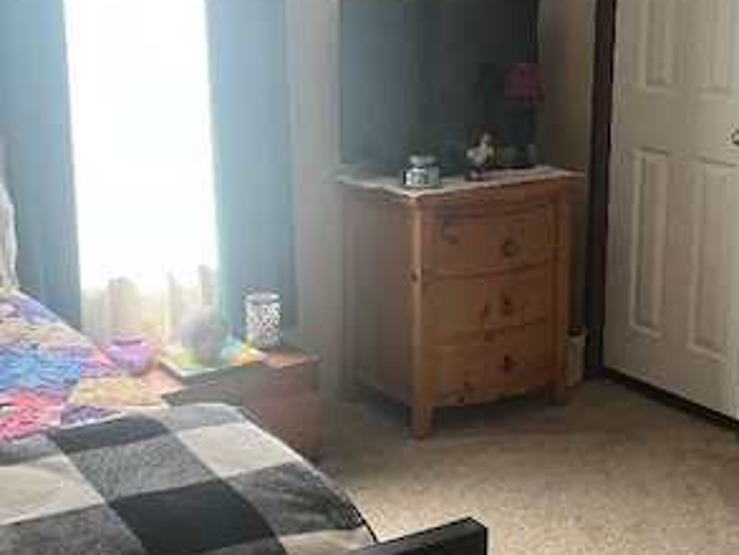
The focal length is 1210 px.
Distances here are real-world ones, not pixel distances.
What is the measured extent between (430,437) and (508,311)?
18.4 inches

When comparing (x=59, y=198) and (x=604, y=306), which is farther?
(x=604, y=306)

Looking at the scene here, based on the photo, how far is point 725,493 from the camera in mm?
3524

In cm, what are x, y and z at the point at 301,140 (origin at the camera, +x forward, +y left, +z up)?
(392, 22, 45)

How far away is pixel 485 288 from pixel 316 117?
777 millimetres

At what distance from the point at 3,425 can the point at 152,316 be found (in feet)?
5.43

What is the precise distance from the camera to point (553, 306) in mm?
4037

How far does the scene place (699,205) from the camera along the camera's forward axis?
12.9 ft

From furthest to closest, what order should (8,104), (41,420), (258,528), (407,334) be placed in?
(407,334), (8,104), (41,420), (258,528)

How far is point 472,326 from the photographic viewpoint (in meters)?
3.86

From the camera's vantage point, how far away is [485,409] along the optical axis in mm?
4113

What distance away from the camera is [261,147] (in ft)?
12.1

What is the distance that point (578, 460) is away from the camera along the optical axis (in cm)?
373

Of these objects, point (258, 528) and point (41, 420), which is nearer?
point (258, 528)

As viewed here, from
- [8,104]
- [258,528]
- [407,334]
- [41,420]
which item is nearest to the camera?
[258,528]

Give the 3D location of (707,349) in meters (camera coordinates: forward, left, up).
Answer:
(3.98, -1.07, -0.22)

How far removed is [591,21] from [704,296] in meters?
1.00

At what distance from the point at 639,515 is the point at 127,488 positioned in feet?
6.50

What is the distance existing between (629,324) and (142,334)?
169 centimetres

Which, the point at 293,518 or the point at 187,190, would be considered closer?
the point at 293,518

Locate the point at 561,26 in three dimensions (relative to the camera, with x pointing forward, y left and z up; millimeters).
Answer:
(4277, -677, 889)

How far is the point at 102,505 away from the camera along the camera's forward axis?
1.69m

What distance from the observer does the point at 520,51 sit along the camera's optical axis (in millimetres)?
4095
